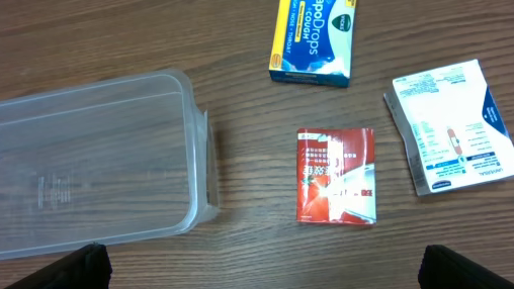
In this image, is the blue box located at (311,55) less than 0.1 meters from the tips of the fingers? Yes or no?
No.
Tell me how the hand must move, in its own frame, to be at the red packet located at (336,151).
0.069 meters right; 0.060 meters down; 0.201 meters forward.
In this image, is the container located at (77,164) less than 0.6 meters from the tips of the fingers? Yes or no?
Yes.
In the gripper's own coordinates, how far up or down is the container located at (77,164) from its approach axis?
0.104 meters down.
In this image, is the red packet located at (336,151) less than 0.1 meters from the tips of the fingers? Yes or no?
No.
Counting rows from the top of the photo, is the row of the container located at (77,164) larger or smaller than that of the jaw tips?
Smaller.
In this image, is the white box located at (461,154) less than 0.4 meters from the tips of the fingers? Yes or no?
Yes.
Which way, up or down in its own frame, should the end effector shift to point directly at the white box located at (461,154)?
Down.
